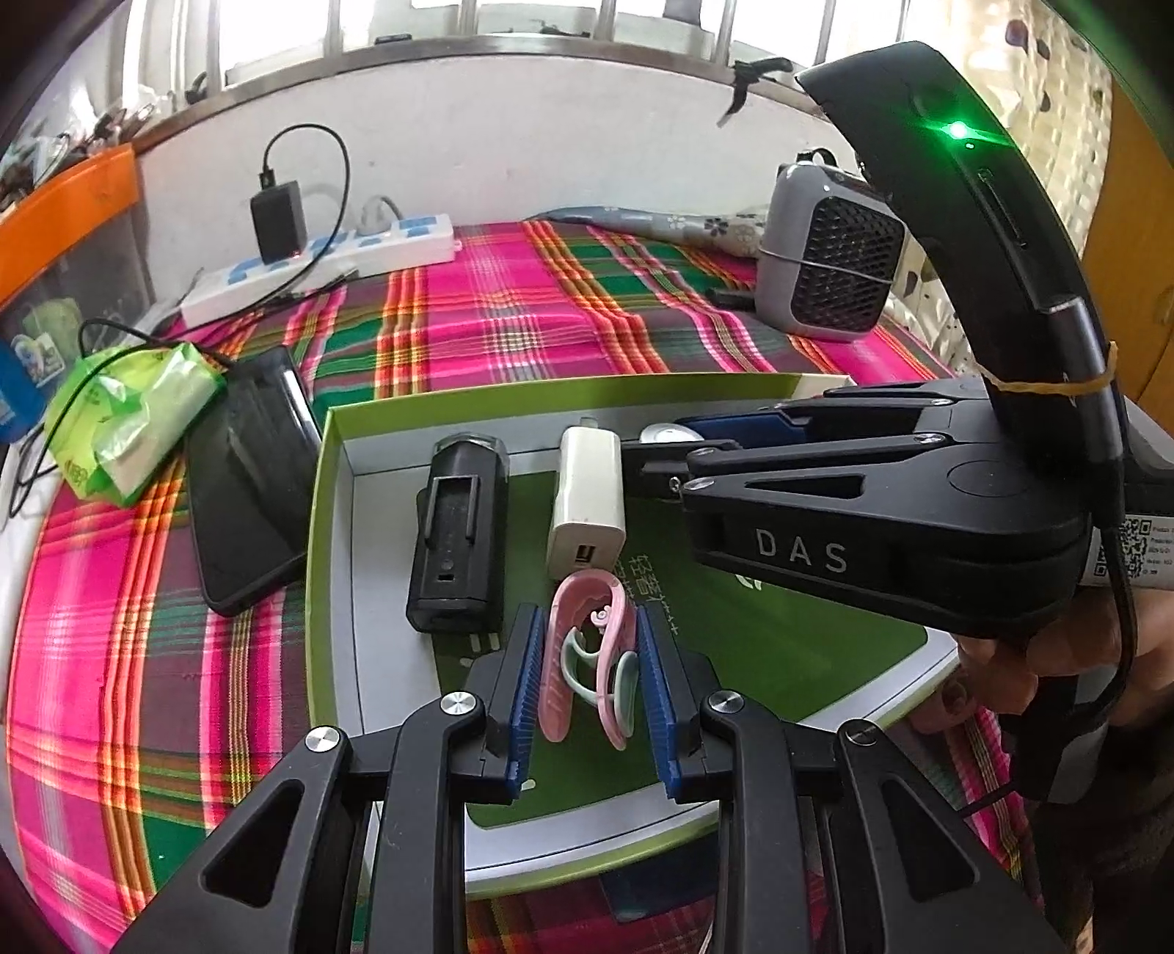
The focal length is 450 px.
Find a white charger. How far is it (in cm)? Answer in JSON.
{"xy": [588, 498], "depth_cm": 12.7}
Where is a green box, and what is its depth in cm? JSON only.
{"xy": [333, 470], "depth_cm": 13.2}
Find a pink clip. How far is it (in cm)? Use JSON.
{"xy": [588, 654], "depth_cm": 11.4}
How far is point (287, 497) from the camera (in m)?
0.155
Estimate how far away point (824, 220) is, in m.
0.221
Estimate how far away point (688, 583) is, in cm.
15.3
